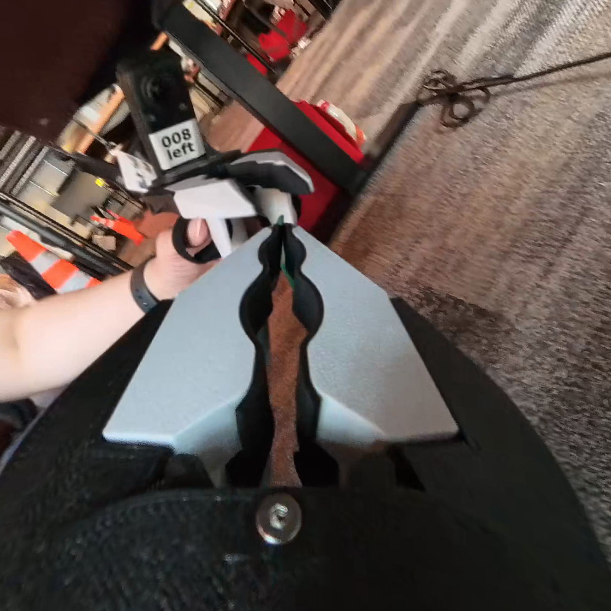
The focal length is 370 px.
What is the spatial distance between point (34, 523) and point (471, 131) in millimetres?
931

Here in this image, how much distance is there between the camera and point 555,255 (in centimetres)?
52.8

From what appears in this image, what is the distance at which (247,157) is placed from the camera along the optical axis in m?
0.250

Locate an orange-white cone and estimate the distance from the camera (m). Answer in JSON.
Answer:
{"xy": [49, 262], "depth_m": 1.258}

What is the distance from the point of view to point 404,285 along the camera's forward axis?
2.368ft

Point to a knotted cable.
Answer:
[451, 99]

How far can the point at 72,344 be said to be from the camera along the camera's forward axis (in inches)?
14.80

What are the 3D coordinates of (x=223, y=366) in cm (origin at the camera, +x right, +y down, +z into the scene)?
(-1.7, 1.2, 7.8)

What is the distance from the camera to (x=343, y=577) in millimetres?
50

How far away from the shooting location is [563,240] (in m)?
0.527

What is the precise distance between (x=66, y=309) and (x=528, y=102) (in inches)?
33.63

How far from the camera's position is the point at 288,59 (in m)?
3.184

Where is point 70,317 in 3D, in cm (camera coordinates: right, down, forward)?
(-24.4, 0.9, 37.4)

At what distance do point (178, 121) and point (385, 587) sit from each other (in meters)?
0.297

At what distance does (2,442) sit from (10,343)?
489 millimetres

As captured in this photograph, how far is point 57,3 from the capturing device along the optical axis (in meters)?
0.416
